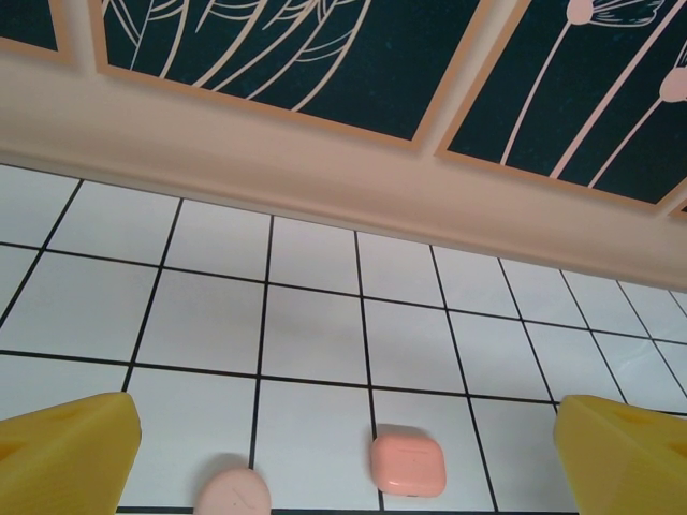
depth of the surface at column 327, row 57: 39.5 centimeters
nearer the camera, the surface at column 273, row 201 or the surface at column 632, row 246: the surface at column 273, row 201
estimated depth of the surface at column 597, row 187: 52.5 centimeters
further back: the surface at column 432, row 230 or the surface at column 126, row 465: the surface at column 432, row 230
